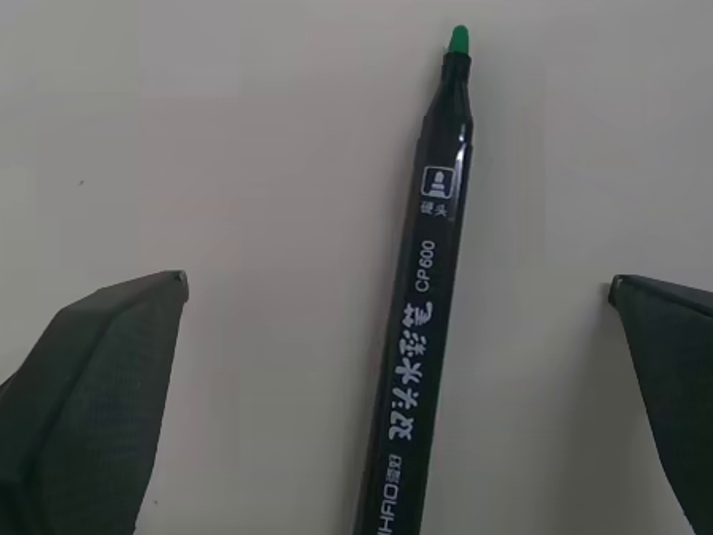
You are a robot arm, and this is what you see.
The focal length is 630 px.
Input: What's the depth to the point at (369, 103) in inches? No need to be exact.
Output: 5
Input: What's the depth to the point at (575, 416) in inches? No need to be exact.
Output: 4
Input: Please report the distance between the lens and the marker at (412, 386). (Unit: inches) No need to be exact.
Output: 4
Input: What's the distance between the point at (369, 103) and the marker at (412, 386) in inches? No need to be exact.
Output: 2
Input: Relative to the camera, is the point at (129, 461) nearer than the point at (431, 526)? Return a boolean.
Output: true
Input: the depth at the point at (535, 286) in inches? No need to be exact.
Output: 5
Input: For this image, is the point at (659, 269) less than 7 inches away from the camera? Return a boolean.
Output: true
